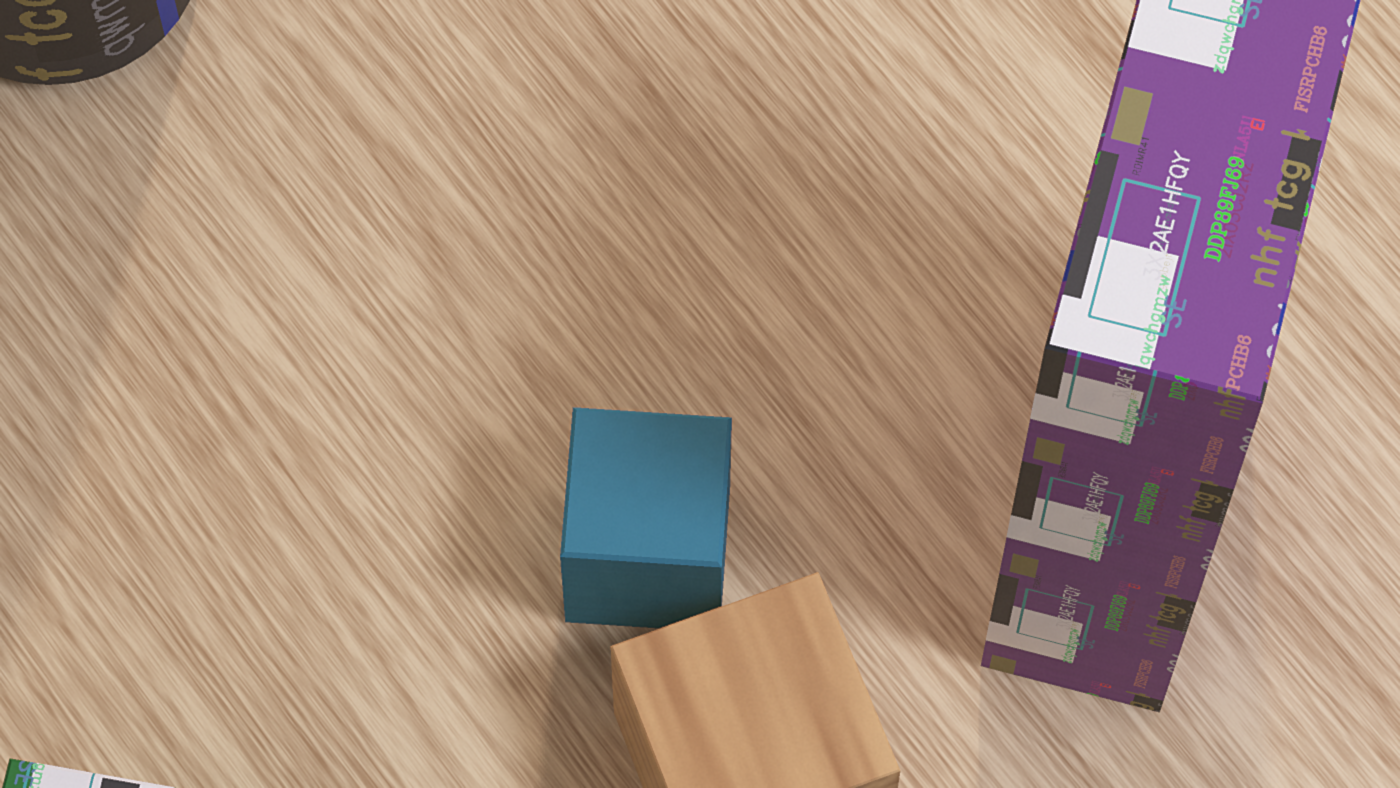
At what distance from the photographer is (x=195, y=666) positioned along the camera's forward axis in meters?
0.932

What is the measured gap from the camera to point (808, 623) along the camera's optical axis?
0.887 m

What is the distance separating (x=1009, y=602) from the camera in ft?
2.920

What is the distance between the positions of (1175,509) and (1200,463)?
26 millimetres

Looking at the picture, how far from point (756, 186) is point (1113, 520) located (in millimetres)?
174

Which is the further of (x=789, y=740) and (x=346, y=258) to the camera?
(x=346, y=258)

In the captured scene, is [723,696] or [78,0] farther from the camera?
[78,0]

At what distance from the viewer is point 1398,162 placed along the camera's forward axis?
0.978 meters

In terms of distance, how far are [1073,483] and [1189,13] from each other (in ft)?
0.309

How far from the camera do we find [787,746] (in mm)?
877

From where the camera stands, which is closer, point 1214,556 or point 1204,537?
point 1204,537

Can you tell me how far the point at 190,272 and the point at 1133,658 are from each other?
231 mm

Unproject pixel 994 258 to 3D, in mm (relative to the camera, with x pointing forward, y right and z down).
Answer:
(969, 66, -31)

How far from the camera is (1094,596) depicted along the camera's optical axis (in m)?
0.873

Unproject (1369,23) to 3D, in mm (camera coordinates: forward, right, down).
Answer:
(991, 155, -86)

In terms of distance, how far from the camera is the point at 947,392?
0.956 metres

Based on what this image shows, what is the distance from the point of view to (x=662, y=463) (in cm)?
90.3

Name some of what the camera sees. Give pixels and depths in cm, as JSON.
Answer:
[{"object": "box", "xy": [1164, 337], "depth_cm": 76.5}]
